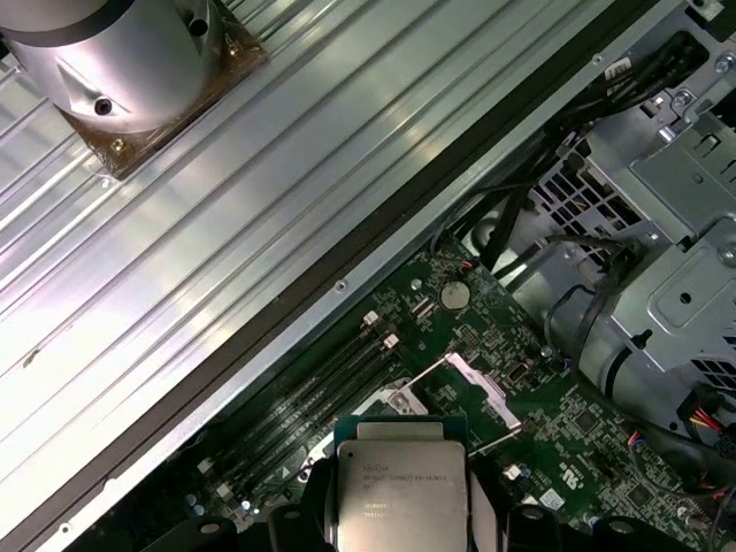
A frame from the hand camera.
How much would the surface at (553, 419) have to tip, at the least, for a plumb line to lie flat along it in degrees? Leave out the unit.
88
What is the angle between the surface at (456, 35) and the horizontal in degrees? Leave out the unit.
0
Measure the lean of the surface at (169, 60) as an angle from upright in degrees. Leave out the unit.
14
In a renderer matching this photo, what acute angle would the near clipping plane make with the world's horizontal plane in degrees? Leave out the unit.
6
